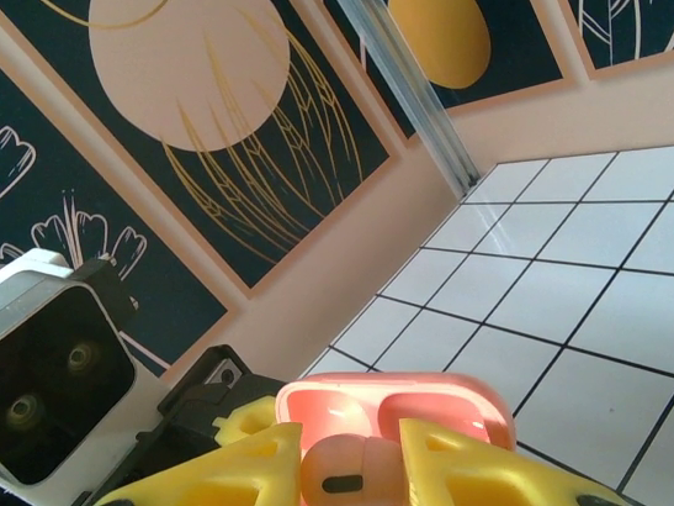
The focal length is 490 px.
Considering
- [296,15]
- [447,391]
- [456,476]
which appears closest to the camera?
[456,476]

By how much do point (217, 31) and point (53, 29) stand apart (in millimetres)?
191

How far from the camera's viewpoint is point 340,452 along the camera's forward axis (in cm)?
8.8

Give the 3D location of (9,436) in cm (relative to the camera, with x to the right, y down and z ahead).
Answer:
(-8.0, 4.4, 11.6)

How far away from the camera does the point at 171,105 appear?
62.7 cm

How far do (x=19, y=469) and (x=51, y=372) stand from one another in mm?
25

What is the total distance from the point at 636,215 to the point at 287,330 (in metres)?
0.47

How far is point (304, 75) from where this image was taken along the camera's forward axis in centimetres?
71.0

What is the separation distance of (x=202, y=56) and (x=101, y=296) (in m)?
0.57

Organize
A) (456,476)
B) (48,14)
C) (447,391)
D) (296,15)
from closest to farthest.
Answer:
(456,476)
(447,391)
(48,14)
(296,15)

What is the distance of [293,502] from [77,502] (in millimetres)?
113

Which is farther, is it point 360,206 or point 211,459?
point 360,206

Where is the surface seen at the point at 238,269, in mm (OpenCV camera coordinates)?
(-137, 24, 681)

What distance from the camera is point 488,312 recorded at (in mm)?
525

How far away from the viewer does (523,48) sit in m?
0.61

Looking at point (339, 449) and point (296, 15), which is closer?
point (339, 449)

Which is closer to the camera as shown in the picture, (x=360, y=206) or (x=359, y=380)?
(x=359, y=380)

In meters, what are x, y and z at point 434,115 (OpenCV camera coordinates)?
(0.158, -0.222, 0.793)

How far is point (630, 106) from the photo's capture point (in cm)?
56.2

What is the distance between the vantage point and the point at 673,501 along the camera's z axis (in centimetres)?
29.0

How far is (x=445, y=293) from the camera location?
600 millimetres

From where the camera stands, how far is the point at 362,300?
0.71 m

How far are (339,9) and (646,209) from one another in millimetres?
501
